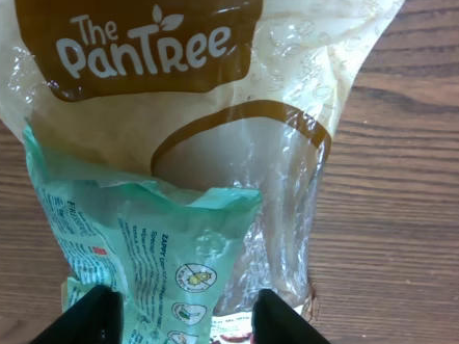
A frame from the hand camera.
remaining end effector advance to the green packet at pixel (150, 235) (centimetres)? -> 1.1 cm
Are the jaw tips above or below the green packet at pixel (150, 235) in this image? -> below
